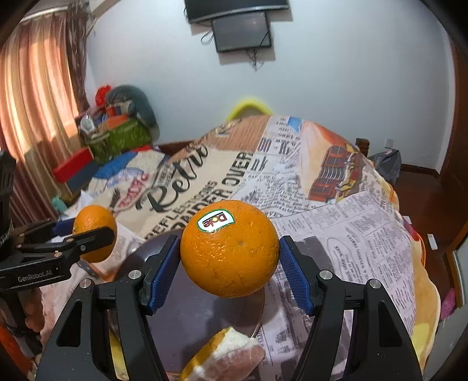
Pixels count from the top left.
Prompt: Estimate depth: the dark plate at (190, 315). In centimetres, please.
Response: 16.6 cm

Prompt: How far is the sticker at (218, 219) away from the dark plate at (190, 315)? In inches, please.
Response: 5.6 in

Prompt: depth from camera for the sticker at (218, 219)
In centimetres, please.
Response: 10.2 cm

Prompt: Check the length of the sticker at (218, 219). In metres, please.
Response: 0.020 m

